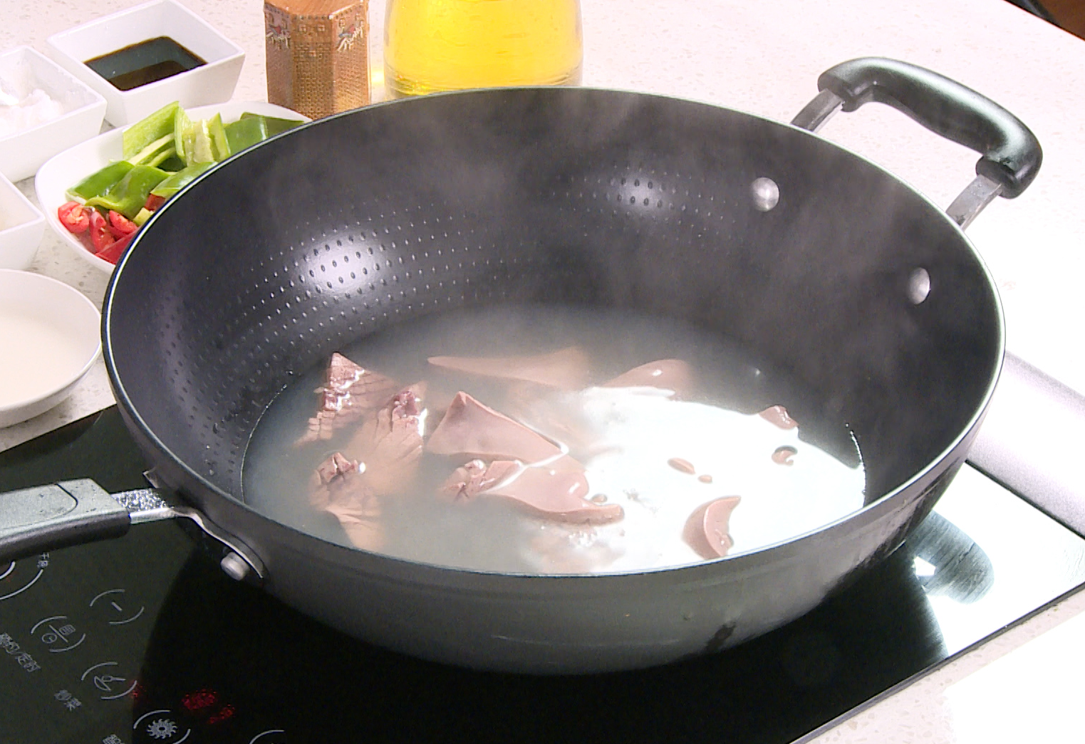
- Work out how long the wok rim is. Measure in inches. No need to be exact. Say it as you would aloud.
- Eleven inches.
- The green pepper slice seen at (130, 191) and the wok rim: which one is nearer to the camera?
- The wok rim.
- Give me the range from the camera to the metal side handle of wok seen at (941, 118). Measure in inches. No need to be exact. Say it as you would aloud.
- Twenty-nine inches.
